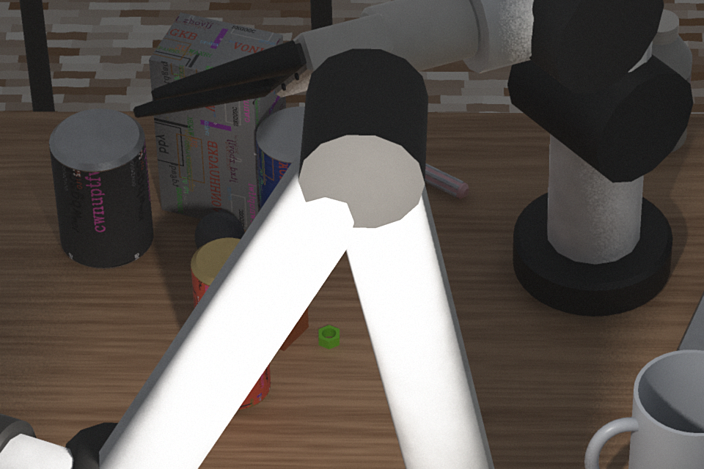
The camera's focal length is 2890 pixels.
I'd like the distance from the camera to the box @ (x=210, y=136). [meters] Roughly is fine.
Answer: The camera is 2.3 m from the box @ (x=210, y=136).
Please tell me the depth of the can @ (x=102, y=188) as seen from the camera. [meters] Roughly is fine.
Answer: I'd estimate 2.2 m.
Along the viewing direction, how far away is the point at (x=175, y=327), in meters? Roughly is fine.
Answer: Roughly 2.2 m from the viewpoint.
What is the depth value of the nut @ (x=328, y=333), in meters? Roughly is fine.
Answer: Depth: 2.2 m.
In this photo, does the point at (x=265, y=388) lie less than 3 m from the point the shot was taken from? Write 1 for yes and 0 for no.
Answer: 1
